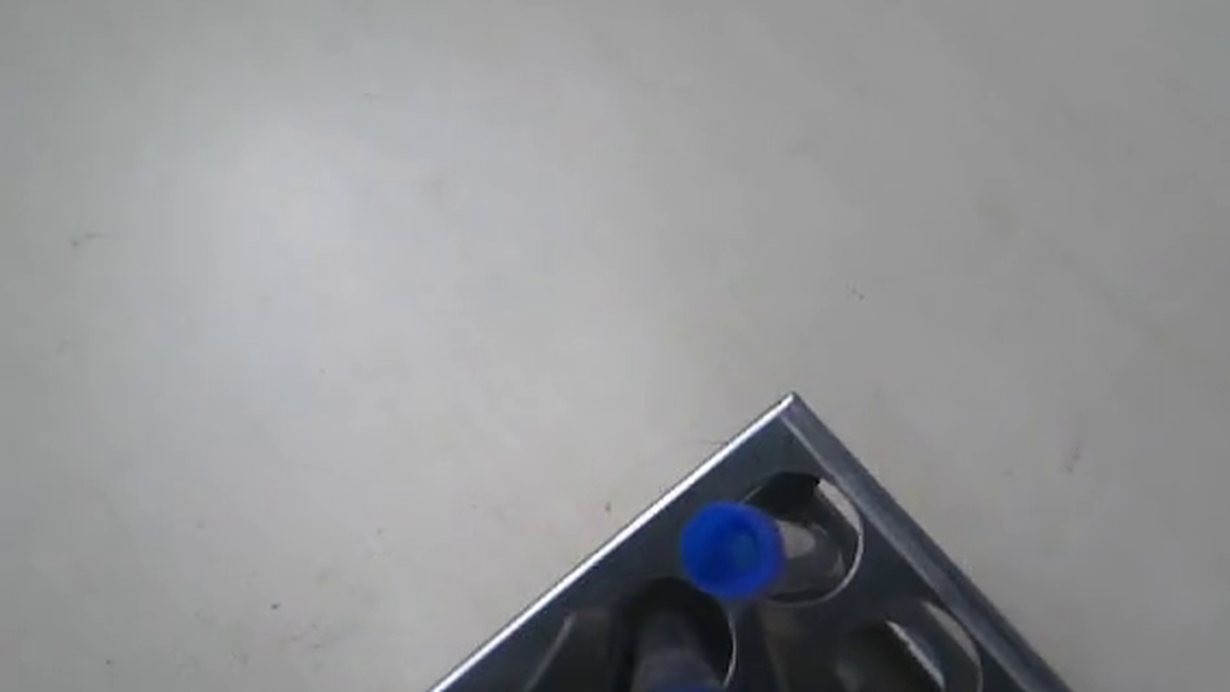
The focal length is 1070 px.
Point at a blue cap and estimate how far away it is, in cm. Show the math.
Location: (729, 541)
Endpoints: (680, 550), (784, 550)
Size in pixels = 784 - 680 = 104 px
True size ~ 1.3 cm
Distance = focal length * true size / size in pixels = 1070 * 1.3 / 104 = 13.4 cm
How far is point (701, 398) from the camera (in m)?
0.263
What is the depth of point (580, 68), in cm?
29.5
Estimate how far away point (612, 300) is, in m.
0.273
